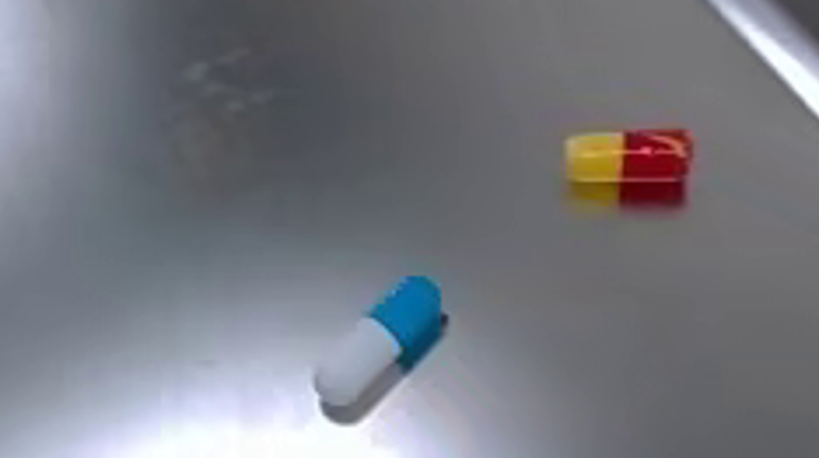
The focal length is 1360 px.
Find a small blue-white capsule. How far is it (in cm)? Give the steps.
Pixel: (386, 344)
Endpoints: (320, 400), (439, 292)
Span in pixels = √((439 - 320)² + (400 - 292)²) = 161 px
Actual span ≈ 2.4 cm
Depth = focal length × actual span / span in pixels = 1360 × 2.4 / 161 = 20.3 cm
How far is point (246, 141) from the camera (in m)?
0.226
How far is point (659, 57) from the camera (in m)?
0.220
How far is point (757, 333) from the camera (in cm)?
19.4
